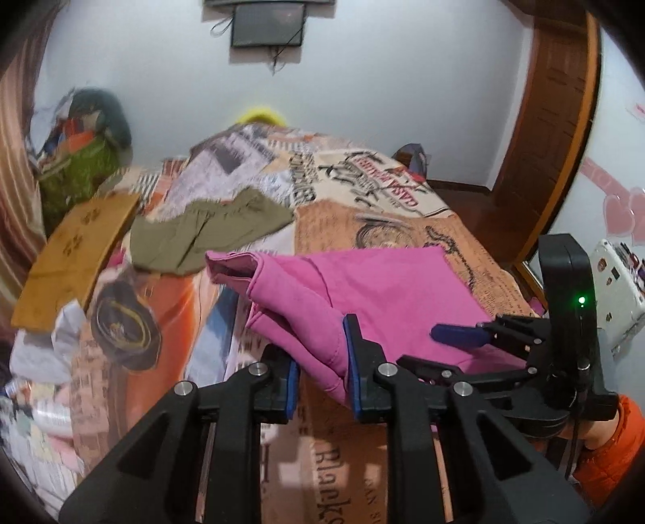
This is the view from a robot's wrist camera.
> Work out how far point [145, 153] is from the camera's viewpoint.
121.9 cm
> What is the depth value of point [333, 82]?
124.3 cm
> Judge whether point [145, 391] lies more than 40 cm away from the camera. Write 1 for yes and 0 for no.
0
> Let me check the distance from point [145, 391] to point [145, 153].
165.4 cm
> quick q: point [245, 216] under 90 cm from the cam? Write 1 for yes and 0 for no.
1
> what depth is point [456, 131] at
161.1 cm
